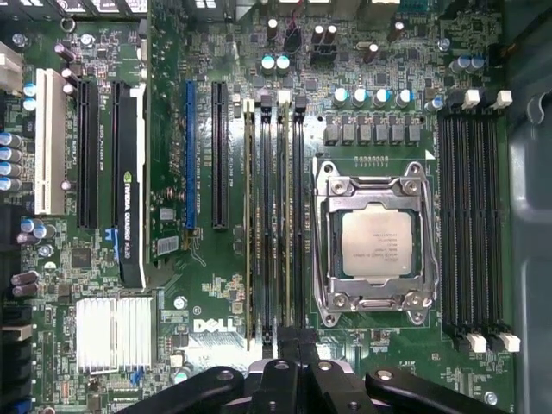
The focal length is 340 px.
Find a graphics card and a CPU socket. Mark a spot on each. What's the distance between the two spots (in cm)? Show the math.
Graphics card: at (130, 172), depth ≈ 14.4 cm
CPU socket: at (375, 246), depth ≈ 20.9 cm
Difference across the image ≈ 12.8 cm
Depth difference = 20.9 - 14.4 = 6.5 cm
Straight-line distance = sqrt(difference across the image^2 + depth difference^2) = sqrt(12.8^2 + 6.5^2) = 14.4 cm
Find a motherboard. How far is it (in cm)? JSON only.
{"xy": [216, 52], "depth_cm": 21.7}
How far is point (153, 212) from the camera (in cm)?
14.6
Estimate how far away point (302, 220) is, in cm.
21.4
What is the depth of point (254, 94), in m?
0.216
